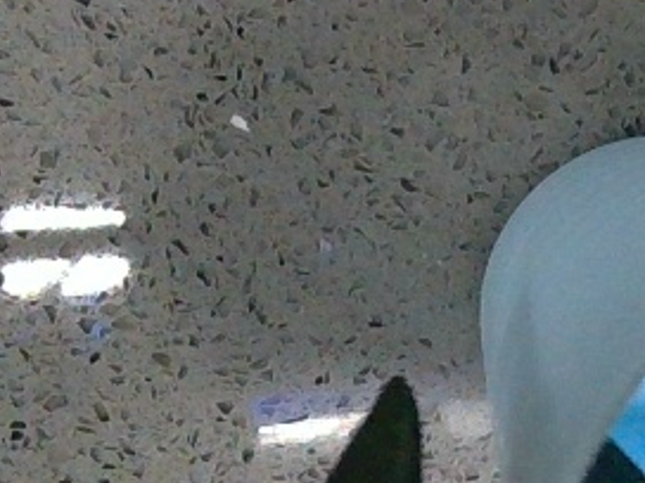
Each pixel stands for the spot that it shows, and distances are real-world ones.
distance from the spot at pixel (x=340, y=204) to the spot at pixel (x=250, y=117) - 2.0 centimeters
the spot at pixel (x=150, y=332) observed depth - 15.7 centimeters
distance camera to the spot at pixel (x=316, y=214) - 15.5 centimeters
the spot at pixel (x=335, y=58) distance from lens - 15.0 centimeters
